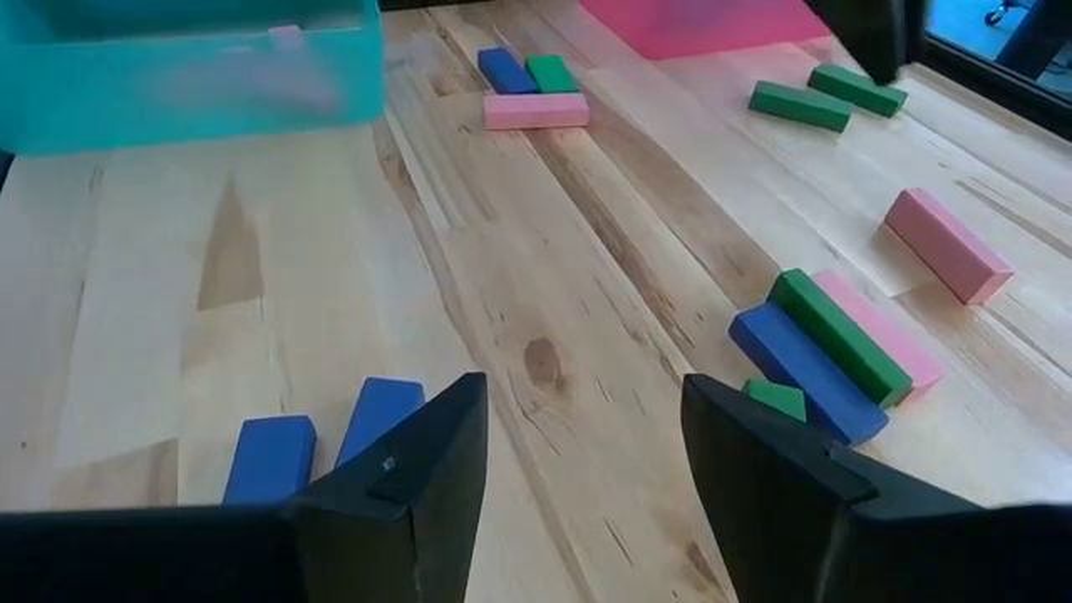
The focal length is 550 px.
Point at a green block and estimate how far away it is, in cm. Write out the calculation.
Location: (883, 382)
Opposite edges: (779, 278), (903, 398)
Size in pixels = sqrt((903 - 779)**2 + (398 - 278)**2) = 173 px
Real size ~ 7.5 cm
Depth = focal length * real size / size in pixels = 550 * 7.5 / 173 = 23.8 cm
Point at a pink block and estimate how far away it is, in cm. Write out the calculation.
Location: (958, 257)
Opposite edges: (898, 196), (994, 292)
Size in pixels = sqrt((994 - 898)**2 + (292 - 196)**2) = 136 px
Real size ~ 7.6 cm
Depth = focal length * real size / size in pixels = 550 * 7.6 / 136 = 30.7 cm
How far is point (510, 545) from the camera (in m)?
0.200
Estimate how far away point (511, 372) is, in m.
0.251
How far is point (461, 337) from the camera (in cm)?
26.3
